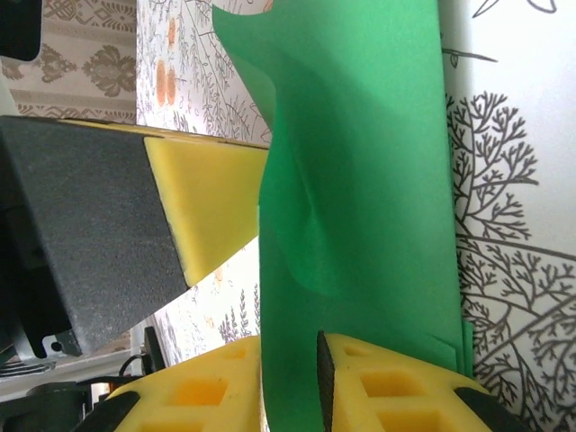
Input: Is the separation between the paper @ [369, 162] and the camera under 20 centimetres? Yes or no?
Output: Yes.
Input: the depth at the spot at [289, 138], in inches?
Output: 4.0 inches.
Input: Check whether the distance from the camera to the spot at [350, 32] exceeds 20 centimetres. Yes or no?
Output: No.
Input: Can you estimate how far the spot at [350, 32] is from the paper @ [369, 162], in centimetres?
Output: 3.2 centimetres.
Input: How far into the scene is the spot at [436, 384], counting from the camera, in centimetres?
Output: 6.4 centimetres.
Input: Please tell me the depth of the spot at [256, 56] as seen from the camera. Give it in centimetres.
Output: 11.4 centimetres.
